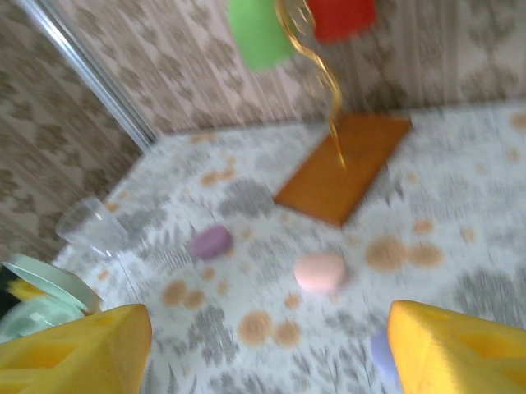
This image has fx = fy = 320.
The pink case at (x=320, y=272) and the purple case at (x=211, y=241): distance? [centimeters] 17.6 centimeters
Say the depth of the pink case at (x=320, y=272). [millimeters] 357 millimeters
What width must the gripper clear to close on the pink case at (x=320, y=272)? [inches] 2.3 inches
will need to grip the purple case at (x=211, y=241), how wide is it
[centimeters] 4.4 centimeters
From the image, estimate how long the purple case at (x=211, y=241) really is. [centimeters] 6.4 centimeters
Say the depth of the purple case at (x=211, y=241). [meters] 0.464 meters
